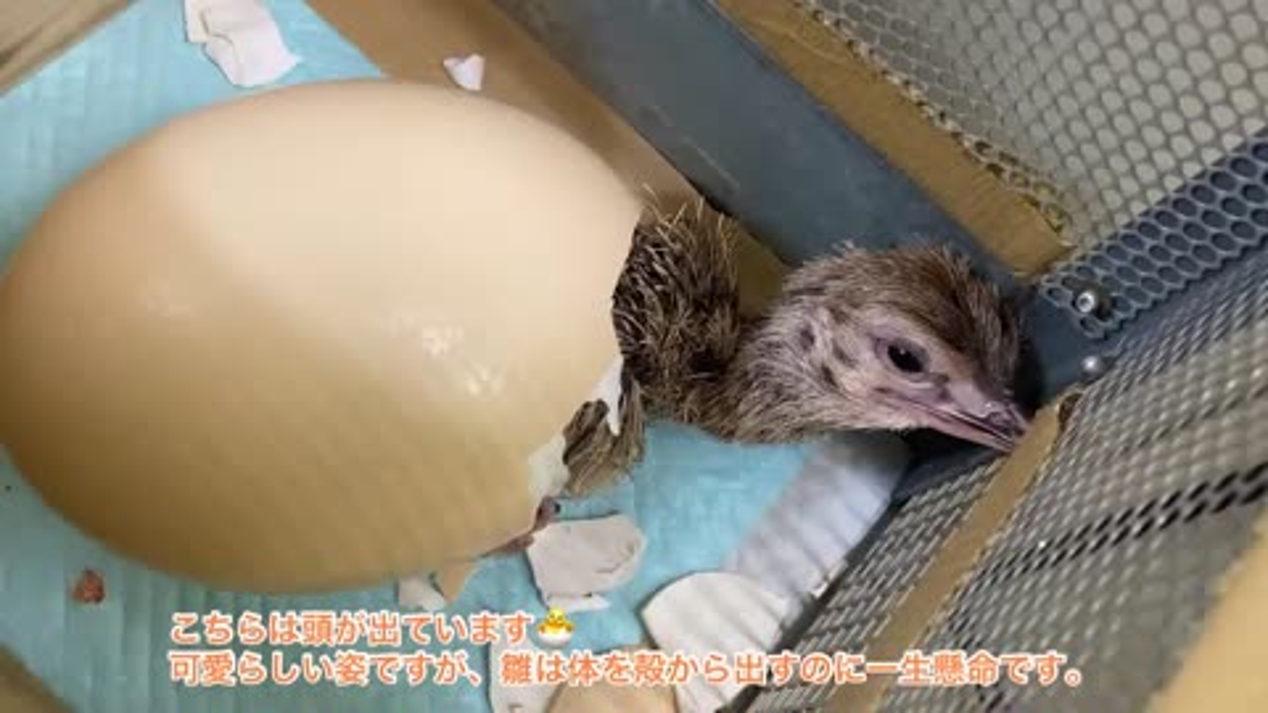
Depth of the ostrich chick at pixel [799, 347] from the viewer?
I'd say 22.4 in.
